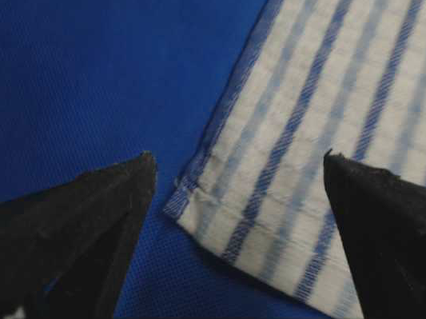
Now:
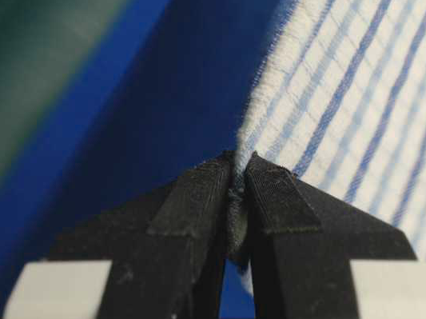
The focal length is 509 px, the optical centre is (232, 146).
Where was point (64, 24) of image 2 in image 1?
out of view
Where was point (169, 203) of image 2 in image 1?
on the gripper
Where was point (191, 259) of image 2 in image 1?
on the gripper
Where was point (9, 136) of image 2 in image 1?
out of view
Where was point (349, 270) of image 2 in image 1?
on the gripper
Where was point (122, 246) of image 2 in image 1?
on the gripper
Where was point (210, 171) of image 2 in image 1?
on the gripper
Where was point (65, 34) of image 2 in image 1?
out of view
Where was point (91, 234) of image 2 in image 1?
on the gripper
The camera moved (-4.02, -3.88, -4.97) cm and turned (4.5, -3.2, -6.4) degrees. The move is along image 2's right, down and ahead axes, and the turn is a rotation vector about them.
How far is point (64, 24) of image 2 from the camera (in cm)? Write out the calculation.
Match in image 1: out of view, so can't triangulate
Estimated depth ≈ 26.2 cm
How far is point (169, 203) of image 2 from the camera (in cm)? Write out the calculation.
Match in image 1: it moves with the camera, so can't triangulate
Estimated depth ≈ 11.2 cm
